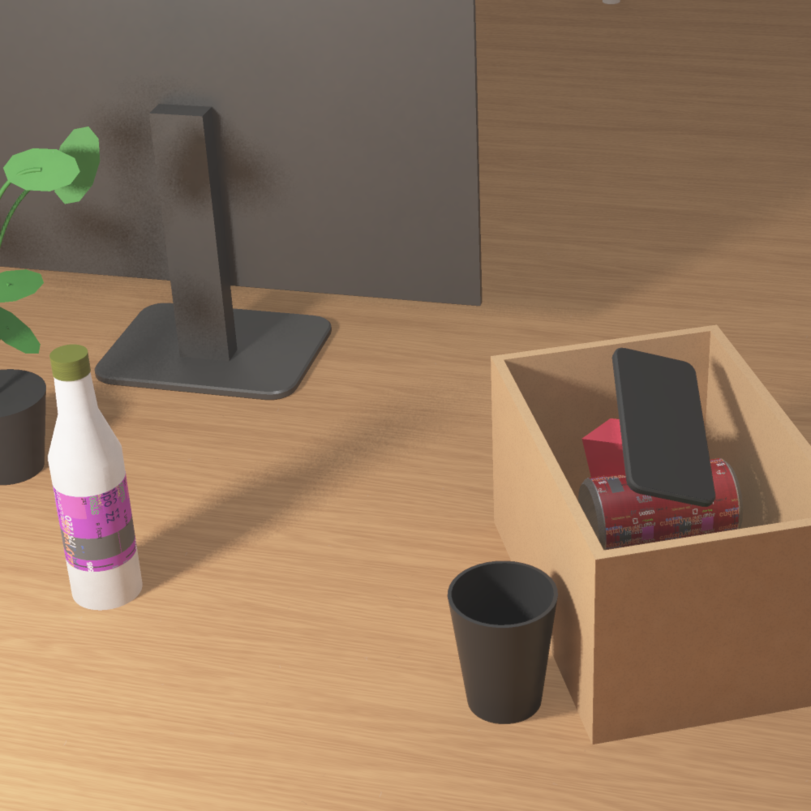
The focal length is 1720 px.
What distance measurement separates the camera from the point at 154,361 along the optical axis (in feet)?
5.90

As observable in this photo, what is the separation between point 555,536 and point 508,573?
0.155ft

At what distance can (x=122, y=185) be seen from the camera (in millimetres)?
1746

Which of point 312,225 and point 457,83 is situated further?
point 312,225

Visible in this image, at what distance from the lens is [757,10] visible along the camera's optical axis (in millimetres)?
2710

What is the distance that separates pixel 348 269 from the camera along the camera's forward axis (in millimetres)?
1729

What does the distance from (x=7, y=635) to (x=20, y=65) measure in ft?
1.96

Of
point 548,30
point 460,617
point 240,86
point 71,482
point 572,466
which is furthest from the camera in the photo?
point 548,30

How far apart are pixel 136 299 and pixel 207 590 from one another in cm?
56.7

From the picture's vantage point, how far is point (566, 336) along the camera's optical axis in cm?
182.7

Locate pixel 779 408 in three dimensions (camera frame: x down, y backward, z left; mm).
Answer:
(2, -1358, -295)

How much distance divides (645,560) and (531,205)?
3.205 feet

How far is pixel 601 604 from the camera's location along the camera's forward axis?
3.995 ft

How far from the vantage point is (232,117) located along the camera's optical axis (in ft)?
5.49

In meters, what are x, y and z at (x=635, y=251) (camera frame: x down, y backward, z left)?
(-0.179, -1.995, -0.266)

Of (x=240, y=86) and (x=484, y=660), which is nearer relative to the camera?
(x=484, y=660)

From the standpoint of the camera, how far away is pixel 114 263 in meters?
1.80
